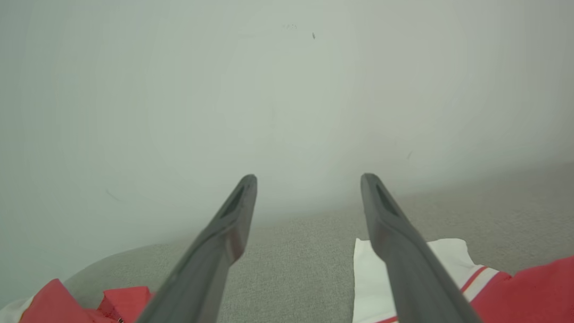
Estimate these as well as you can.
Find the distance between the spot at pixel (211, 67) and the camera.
About 440 millimeters.
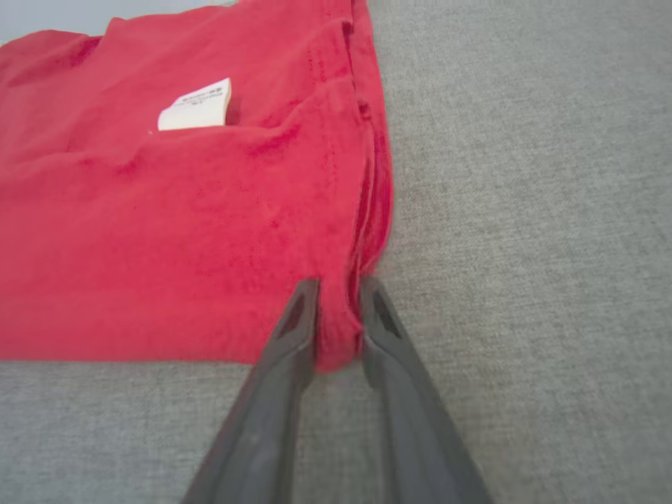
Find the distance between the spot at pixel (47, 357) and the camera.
About 113 millimeters.
